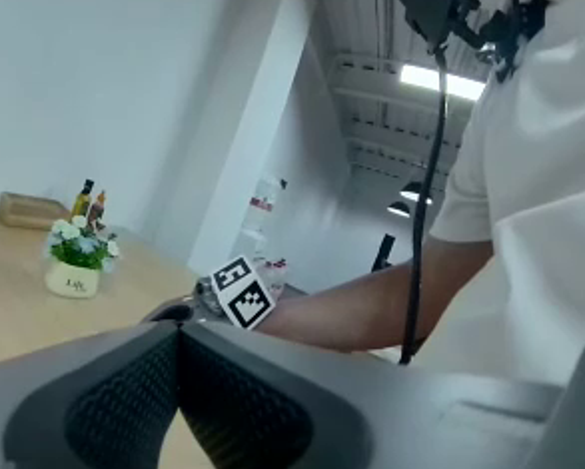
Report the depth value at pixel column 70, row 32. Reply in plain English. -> Seen from the camera, pixel column 70, row 32 lies at a depth of 25.0in.
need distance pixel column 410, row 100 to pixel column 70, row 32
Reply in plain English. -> The segment joining pixel column 410, row 100 and pixel column 70, row 32 has a length of 134.8in.
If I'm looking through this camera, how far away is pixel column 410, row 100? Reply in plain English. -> The camera's distance to pixel column 410, row 100 comes out to 129.1in.
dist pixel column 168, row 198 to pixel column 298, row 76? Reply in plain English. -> Pixel column 168, row 198 and pixel column 298, row 76 are 70.3in apart.
